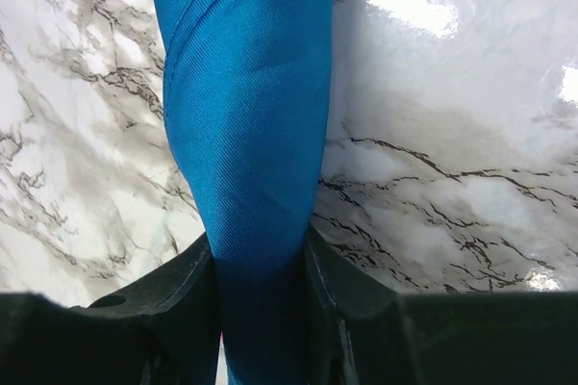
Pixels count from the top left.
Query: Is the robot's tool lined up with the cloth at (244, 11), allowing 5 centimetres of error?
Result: No.
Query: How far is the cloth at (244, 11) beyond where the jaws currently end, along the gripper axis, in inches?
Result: 0.6
